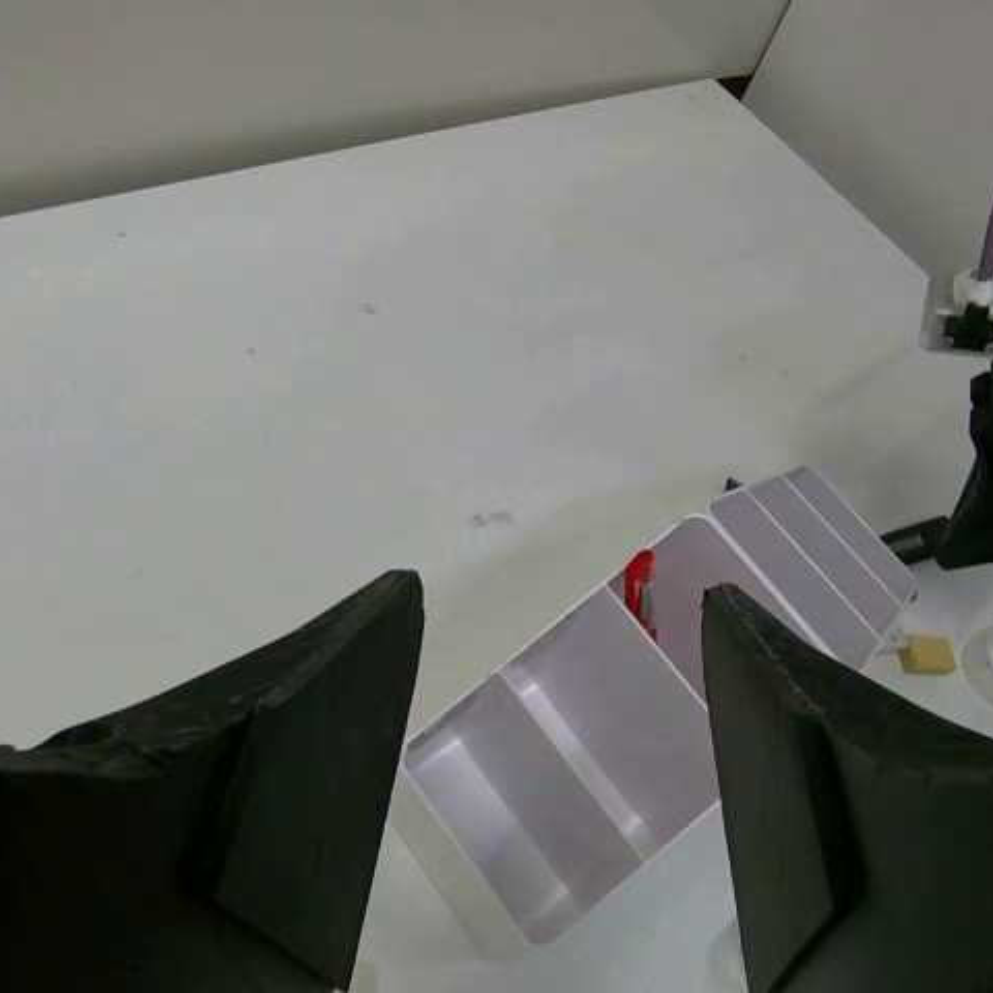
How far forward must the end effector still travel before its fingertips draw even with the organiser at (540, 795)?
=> around 4.1 cm
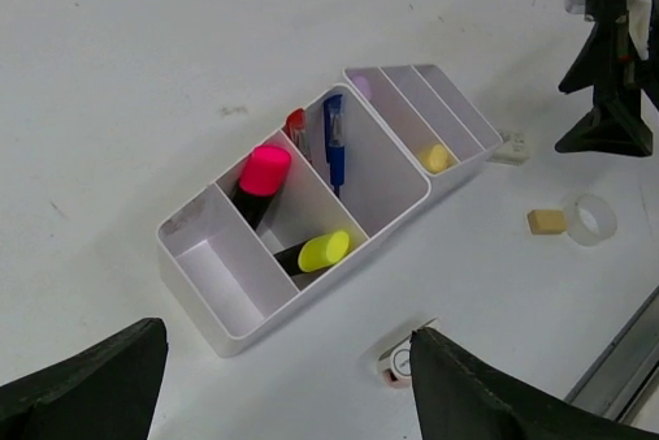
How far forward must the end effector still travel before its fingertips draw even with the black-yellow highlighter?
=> around 13.5 cm
